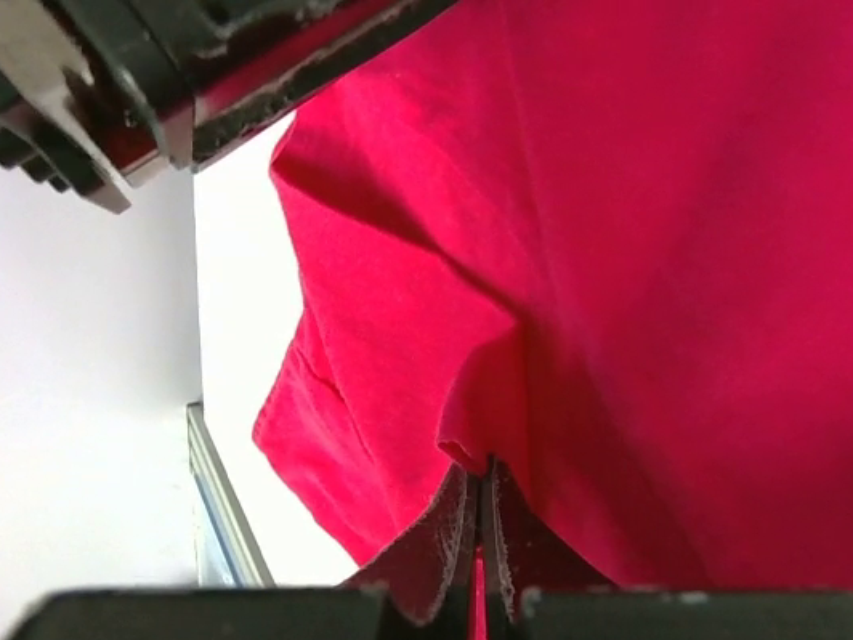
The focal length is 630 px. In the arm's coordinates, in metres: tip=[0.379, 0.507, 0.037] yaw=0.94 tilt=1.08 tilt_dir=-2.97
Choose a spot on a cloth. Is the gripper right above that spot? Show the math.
Cloth: pixel (669, 255)
Spot straight below the gripper: (511, 466)
Gap right in the image ≈ 0.043 m
Gap up in the image ≈ 0.051 m
Image right, in the arm's axes = (cos(yaw), sin(yaw)) = (cos(0.94), sin(0.94)) = (0.590, 0.808)
Image up, in the arm's axes = (-sin(yaw), cos(yaw)) = (-0.808, 0.590)
Move = gap right × image right + gap up × image up = 0.043 × (0.590, 0.808) + 0.051 × (-0.808, 0.590) = (-0.016, 0.065) m
Target = tip + move = (0.379, 0.507) + (-0.016, 0.065) = (0.363, 0.572) m
Distance to move = √((-0.016)² + 0.065²) = 0.067 m
Lined up (within 0.02 m)? 0.067 ≥ 0.02, so no
